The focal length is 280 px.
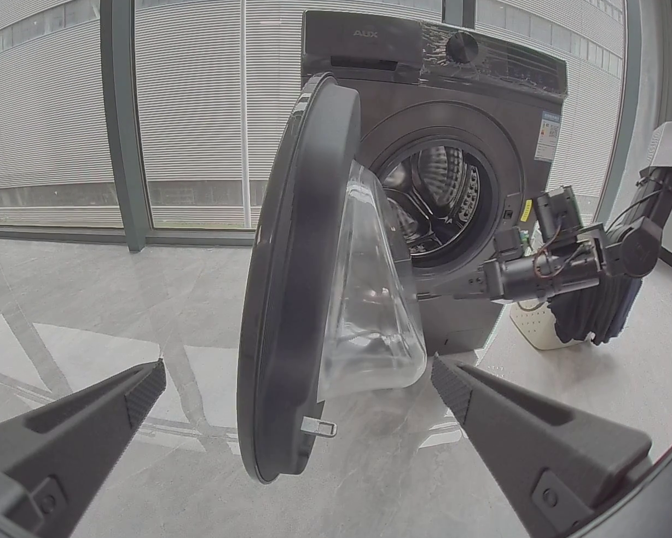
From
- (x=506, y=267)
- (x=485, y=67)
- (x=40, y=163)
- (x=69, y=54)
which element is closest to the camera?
(x=506, y=267)

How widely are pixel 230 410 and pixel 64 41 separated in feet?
5.62

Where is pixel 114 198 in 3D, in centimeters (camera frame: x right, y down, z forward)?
(-112.9, -33.0, 115.3)

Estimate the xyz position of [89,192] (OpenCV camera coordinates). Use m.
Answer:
(-1.281, -0.361, 1.110)

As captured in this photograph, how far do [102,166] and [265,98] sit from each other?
898mm

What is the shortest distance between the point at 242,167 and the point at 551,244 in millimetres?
1206

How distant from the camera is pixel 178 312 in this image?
902 mm

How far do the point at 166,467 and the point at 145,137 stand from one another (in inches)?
50.97

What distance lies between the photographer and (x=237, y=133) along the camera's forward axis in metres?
1.11

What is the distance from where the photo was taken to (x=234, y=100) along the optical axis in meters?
1.03

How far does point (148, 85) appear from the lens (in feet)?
3.00

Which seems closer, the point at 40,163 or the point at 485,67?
the point at 485,67

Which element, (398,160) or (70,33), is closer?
(398,160)

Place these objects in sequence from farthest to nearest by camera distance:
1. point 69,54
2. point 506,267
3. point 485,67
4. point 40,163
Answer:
point 40,163
point 69,54
point 485,67
point 506,267

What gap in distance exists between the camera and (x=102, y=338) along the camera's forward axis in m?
0.73

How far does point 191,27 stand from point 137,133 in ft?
1.80

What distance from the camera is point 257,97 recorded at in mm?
1037

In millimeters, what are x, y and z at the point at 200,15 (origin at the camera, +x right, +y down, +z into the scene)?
(-535, -1044, 797)

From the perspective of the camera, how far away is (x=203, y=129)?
3.526 feet

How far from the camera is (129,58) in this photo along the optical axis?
32.02 inches

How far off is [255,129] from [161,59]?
540 mm

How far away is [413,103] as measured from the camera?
46.2 centimetres

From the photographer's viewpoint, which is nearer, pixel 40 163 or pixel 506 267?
pixel 506 267
